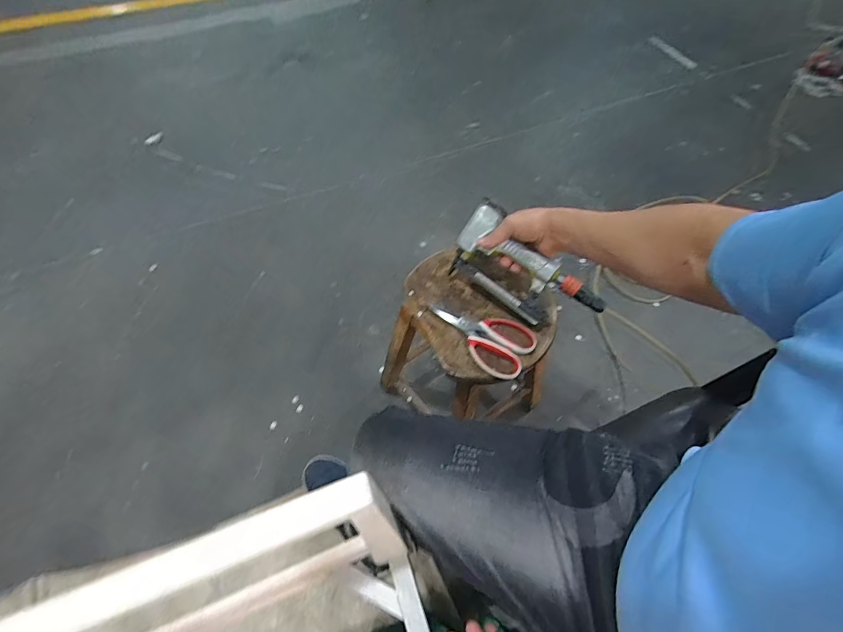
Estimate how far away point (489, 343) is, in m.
0.662
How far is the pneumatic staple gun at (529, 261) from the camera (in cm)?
67.6
